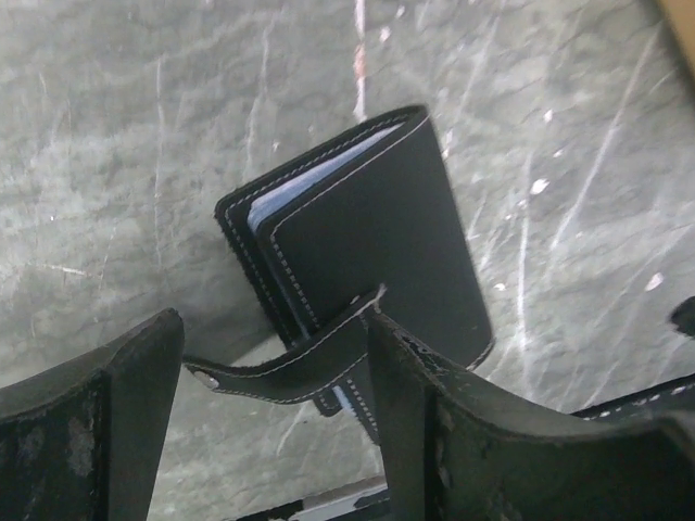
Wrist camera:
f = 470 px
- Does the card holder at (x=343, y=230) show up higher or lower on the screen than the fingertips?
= higher
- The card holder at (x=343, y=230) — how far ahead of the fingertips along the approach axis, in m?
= 0.022
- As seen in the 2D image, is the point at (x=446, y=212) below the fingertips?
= no
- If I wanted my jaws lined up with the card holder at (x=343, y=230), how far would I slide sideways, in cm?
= 2.2 right
